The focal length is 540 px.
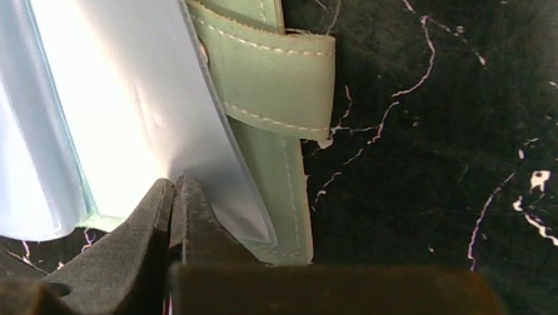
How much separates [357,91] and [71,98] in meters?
0.081

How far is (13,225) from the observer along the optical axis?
178mm

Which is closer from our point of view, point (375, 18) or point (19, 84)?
point (375, 18)

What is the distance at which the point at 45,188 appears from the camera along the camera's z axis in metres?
0.163

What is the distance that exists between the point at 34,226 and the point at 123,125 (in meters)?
0.057

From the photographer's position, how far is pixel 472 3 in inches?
4.15

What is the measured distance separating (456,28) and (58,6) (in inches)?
3.80

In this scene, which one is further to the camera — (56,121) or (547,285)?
(56,121)

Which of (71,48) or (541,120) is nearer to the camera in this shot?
(541,120)

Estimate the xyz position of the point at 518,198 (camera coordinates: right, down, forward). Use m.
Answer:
(0.048, 0.008, 0.120)

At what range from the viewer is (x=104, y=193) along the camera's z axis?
163 millimetres

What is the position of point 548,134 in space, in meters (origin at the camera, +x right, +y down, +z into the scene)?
(0.051, -0.005, 0.111)

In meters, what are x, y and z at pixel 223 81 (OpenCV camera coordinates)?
(-0.013, -0.018, 0.124)

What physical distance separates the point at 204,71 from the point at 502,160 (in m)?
0.066

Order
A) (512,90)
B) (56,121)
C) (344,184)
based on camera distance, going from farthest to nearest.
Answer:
(56,121) > (344,184) > (512,90)

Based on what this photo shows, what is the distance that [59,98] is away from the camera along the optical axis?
0.151 m

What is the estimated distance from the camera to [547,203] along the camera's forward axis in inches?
4.65

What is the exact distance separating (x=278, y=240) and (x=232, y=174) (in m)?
0.023

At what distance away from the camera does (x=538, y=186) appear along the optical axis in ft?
0.384

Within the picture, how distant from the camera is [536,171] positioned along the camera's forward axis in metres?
0.116

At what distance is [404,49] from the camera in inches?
4.49

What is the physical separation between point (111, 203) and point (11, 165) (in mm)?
35

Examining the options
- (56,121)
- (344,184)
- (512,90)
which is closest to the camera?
(512,90)
